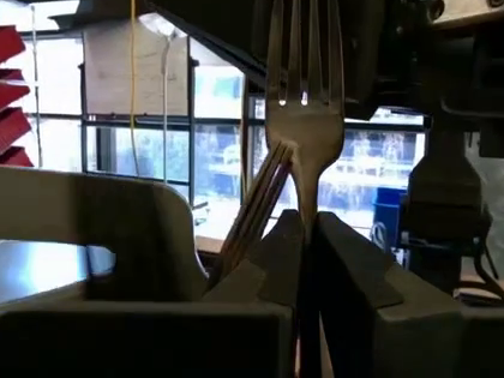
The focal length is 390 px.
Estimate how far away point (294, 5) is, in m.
0.128
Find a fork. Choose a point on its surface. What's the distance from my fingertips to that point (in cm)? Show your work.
Where the fingertips would meet: pixel (308, 233), depth ≈ 11.0 cm
Fork: pixel (305, 114), depth ≈ 11.6 cm
Forward = object depth − fingertip depth = 11.6 − 11.0 = 0.6 cm
Right of the fingertips ≈ 0.0 cm
Down from the fingertips ≈ -3.4 cm
Distance = √(forward² + right² + down²) = √(0.6² + 0.0² + (-3.4)²) = 3.5 cm
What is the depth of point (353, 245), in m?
0.081
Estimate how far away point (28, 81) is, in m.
3.247
